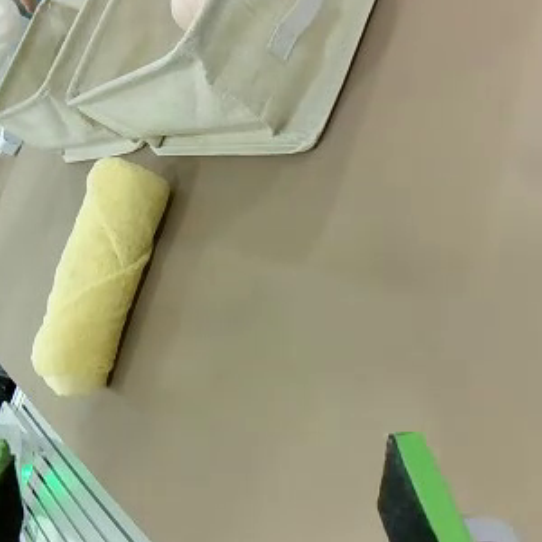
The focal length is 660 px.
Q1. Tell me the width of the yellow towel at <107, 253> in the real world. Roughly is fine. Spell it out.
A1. Eight centimetres

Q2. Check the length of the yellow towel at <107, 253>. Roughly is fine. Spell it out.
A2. Twenty-two centimetres

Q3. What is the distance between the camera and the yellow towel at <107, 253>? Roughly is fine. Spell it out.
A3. Fifty-nine centimetres

